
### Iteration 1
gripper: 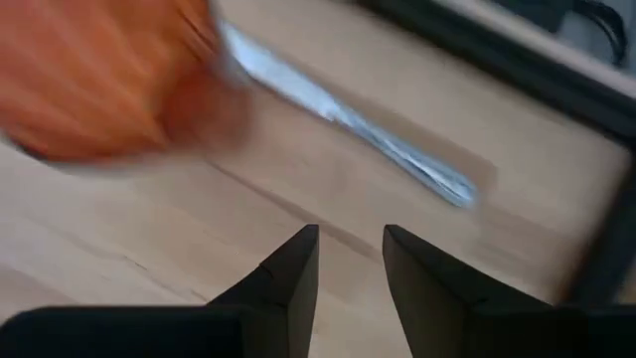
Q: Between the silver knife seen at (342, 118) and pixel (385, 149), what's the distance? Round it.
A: 4 cm
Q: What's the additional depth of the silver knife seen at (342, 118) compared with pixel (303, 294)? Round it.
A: 16 cm

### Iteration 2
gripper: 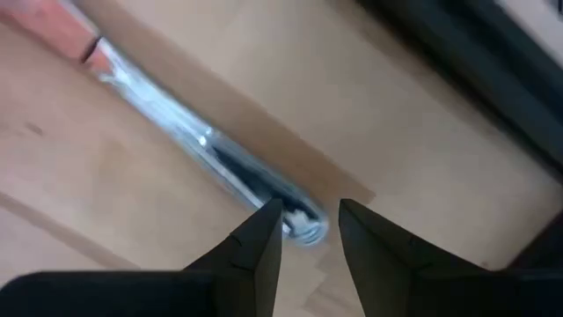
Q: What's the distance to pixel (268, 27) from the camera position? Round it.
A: 11 cm
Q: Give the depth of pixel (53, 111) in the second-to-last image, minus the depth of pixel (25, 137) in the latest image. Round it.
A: 12 cm
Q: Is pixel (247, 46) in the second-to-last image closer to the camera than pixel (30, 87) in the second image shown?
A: no
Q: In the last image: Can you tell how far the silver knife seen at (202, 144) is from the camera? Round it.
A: 11 cm
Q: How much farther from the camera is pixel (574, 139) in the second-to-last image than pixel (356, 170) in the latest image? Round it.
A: 10 cm
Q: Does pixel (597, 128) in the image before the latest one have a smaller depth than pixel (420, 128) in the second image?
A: no
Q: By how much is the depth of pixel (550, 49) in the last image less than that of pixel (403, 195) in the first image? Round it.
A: 11 cm
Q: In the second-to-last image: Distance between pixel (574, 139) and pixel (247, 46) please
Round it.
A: 24 cm
